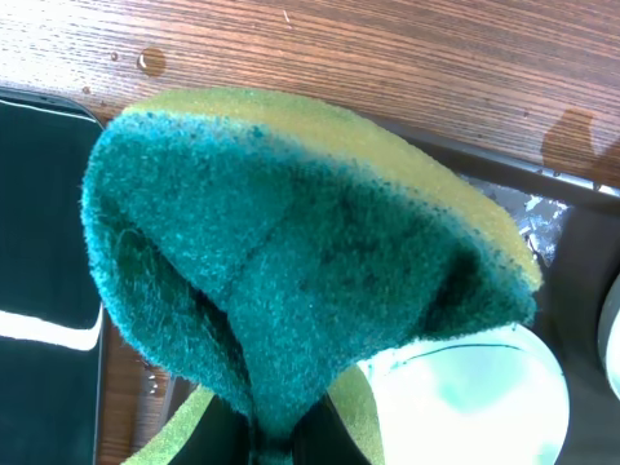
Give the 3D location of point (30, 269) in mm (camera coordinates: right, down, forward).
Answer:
(-152, 20, 214)

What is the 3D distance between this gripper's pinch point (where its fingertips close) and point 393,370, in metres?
0.183

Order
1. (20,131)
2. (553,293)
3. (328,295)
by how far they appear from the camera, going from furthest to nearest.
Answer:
(553,293)
(20,131)
(328,295)

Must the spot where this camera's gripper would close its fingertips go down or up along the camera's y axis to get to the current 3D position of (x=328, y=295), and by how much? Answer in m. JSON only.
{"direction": "up", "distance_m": 0.025}

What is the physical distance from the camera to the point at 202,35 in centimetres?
19.8

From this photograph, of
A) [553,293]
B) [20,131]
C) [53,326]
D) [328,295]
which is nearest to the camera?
[328,295]

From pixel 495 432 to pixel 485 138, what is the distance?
19.2 cm

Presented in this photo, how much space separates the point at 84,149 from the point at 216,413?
17.7cm

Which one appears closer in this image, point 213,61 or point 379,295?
point 379,295

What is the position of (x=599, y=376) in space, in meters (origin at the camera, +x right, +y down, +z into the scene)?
(0.192, 0.096, 0.293)

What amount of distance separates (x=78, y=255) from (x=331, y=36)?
0.570ft

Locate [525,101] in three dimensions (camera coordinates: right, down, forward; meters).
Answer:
(0.114, -0.070, 0.232)

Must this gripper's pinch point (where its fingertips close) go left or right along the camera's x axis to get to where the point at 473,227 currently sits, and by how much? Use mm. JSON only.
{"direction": "right", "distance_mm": 31}

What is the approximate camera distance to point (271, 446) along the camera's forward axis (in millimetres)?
74

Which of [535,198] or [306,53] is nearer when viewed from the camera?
[306,53]

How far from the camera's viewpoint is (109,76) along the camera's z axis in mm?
196

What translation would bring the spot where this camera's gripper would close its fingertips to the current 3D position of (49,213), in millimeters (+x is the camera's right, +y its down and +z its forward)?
(-127, -44, 113)

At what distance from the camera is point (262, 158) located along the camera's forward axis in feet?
0.171

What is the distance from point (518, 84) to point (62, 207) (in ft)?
0.812

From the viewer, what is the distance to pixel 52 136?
19.7 cm

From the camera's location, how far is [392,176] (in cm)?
5.6

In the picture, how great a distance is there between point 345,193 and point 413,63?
7.43 inches

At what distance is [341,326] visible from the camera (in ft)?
0.210

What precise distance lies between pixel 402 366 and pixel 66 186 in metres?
0.216

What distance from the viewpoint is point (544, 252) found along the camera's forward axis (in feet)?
0.846

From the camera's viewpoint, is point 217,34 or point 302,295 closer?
point 302,295

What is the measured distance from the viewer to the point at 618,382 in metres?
0.273
